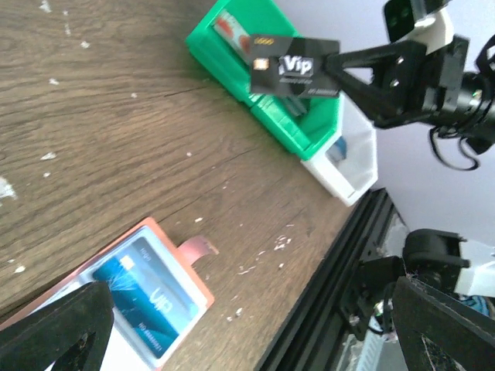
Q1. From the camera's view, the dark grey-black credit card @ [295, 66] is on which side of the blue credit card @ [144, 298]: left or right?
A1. Right.

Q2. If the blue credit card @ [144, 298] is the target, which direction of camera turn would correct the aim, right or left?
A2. Left.

